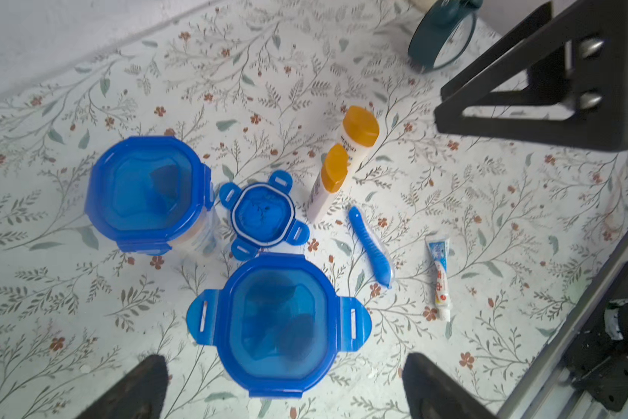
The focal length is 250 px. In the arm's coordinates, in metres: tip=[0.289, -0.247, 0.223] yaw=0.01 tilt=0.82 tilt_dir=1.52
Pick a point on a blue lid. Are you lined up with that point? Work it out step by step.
Blue lid: pixel (278, 328)
Spot straight below the gripper: (285, 348)
Offset right in the picture ≈ -0.005 m
Offset up in the picture ≈ 0.011 m
Picture right, in the arm's axes = (cos(yaw), sin(yaw)) = (cos(0.01), sin(0.01)) = (1.000, 0.010)
Picture up, in the arm's axes = (-sin(yaw), cos(yaw)) = (-0.010, 1.000)
Move = offset right × picture right + offset up × picture up = -0.005 × (1.000, 0.010) + 0.011 × (-0.010, 1.000) = (-0.005, 0.011) m
Target = tip + move = (0.289, -0.247) + (-0.005, 0.011) = (0.284, -0.236) m
Length of the move = √((-0.005)² + 0.011²) = 0.012 m
Lined up (within 0.02 m)? 0.012 < 0.02, so yes
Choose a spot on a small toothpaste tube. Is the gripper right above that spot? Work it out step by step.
Small toothpaste tube: pixel (436, 242)
Spot straight below the gripper: (285, 348)
Offset right in the picture ≈ 0.205 m
Offset up in the picture ≈ 0.108 m
Picture right, in the arm's axes = (cos(yaw), sin(yaw)) = (cos(0.01), sin(0.01)) = (1.000, 0.010)
Picture up, in the arm's axes = (-sin(yaw), cos(yaw)) = (-0.010, 1.000)
Move = offset right × picture right + offset up × picture up = 0.205 × (1.000, 0.010) + 0.108 × (-0.010, 1.000) = (0.204, 0.110) m
Target = tip + move = (0.289, -0.247) + (0.204, 0.110) = (0.493, -0.137) m
Length of the move = √(0.204² + 0.110²) = 0.232 m
Lined up (within 0.02 m)? 0.232 ≥ 0.02, so no
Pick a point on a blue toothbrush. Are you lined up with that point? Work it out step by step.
Blue toothbrush: pixel (384, 270)
Spot straight below the gripper: (285, 348)
Offset right in the picture ≈ 0.128 m
Offset up in the picture ≈ 0.072 m
Picture right, in the arm's axes = (cos(yaw), sin(yaw)) = (cos(0.01), sin(0.01)) = (1.000, 0.010)
Picture up, in the arm's axes = (-sin(yaw), cos(yaw)) = (-0.010, 1.000)
Move = offset right × picture right + offset up × picture up = 0.128 × (1.000, 0.010) + 0.072 × (-0.010, 1.000) = (0.127, 0.073) m
Target = tip + move = (0.289, -0.247) + (0.127, 0.073) = (0.416, -0.174) m
Length of the move = √(0.127² + 0.073²) = 0.146 m
Lined up (within 0.02 m)? 0.146 ≥ 0.02, so no
